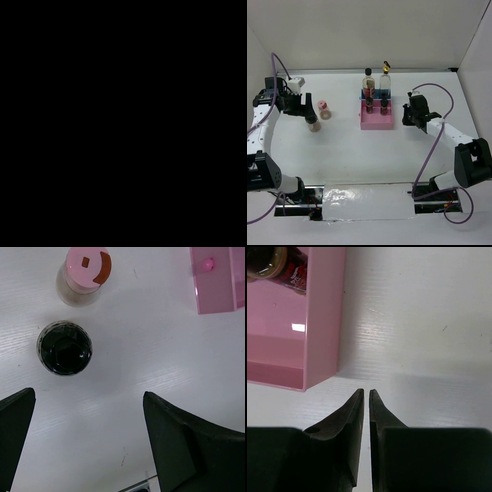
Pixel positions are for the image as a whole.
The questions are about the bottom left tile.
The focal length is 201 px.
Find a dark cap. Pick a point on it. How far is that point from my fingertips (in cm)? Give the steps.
Where the fingertips would meet: pixel (87, 393), depth ≈ 14.9 cm
Dark cap: pixel (64, 348), depth ≈ 18.3 cm
Forward = object depth − fingertip depth = 18.3 − 14.9 = 3.4 cm
Right of the fingertips ≈ -2.3 cm
Down from the fingertips ≈ -3.8 cm
Total distance = √(forward² + right² + down²) = √(3.4² + (-2.3)² + (-3.8)²) = 5.6 cm
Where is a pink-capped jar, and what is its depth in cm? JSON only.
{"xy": [83, 272], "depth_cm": 20.0}
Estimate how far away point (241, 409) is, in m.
0.416
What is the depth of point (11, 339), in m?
0.295
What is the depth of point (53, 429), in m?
0.337
